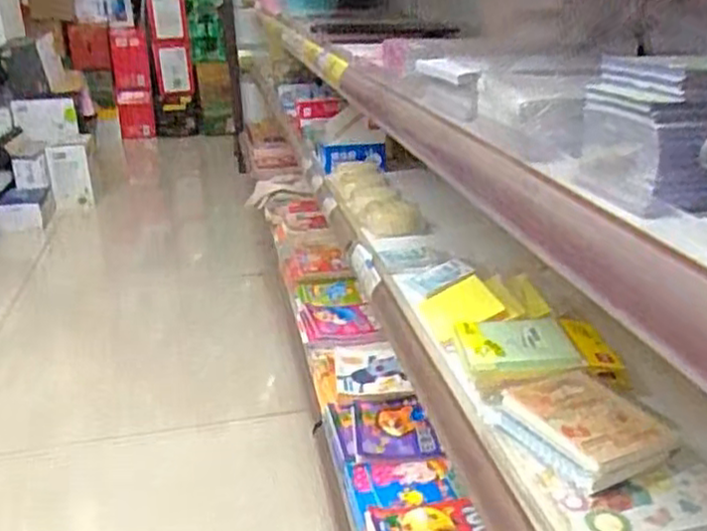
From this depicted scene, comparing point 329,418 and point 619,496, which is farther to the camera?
point 329,418

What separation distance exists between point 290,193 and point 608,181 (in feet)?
6.631

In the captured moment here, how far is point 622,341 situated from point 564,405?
195 millimetres

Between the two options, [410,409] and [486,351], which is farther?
[410,409]

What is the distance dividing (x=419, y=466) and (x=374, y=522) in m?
0.167

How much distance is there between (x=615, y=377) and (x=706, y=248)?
38.2 centimetres

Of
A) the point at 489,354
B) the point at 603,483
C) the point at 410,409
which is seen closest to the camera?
the point at 603,483

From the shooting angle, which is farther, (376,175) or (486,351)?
(376,175)

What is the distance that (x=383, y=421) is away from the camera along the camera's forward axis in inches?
42.95

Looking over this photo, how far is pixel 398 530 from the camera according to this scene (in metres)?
0.844

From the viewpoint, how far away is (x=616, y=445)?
1.781ft

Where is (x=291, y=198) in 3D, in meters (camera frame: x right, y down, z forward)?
(-0.198, -0.215, 2.347)

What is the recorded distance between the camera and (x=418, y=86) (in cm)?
76.6

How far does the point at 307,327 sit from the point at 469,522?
2.372 feet

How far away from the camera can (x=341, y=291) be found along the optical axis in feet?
5.529

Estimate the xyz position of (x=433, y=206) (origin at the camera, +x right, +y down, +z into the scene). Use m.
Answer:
(0.127, -0.094, 1.158)

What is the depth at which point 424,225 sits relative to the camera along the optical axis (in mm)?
1170

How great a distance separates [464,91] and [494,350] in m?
0.243

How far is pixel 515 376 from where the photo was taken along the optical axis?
25.93 inches

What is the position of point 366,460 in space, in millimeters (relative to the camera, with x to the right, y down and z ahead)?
(19, 268, 1004)

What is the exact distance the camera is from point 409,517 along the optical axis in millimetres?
866

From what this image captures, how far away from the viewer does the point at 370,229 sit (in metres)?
1.154

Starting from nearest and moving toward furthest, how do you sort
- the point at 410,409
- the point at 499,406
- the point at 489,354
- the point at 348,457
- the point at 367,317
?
the point at 499,406
the point at 489,354
the point at 348,457
the point at 410,409
the point at 367,317
